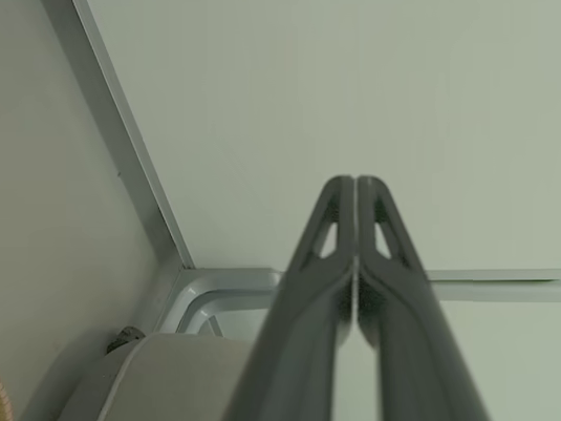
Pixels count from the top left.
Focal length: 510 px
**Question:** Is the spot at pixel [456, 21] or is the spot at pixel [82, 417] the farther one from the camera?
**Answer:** spot at pixel [82, 417]

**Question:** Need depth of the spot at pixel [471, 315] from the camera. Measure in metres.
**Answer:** 0.877

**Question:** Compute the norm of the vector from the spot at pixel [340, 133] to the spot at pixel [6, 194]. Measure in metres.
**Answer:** 0.455

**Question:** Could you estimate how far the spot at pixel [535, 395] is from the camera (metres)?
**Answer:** 0.972

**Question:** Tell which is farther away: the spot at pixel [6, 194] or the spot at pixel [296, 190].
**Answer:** spot at pixel [296, 190]

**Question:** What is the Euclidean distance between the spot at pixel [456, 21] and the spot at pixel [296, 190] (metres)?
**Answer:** 0.356

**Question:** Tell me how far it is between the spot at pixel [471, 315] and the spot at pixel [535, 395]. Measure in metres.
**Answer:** 0.269

